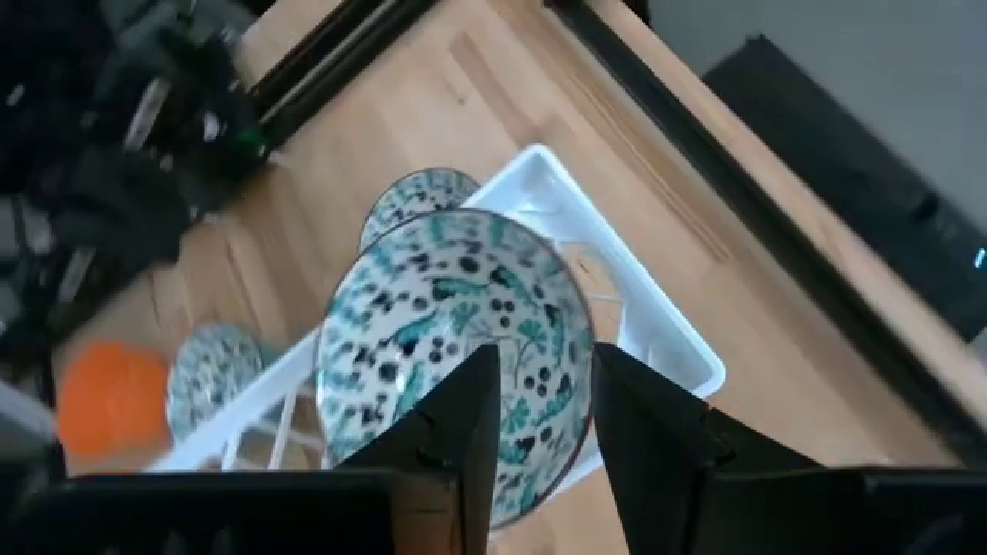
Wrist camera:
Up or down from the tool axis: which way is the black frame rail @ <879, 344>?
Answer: down
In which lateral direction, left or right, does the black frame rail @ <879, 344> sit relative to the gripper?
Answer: right
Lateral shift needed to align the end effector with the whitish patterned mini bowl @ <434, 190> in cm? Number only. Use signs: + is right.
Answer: -6.1
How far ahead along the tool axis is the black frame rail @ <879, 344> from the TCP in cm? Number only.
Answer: 16.8
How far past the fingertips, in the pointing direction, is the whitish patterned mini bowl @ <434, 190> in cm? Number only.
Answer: 26.9
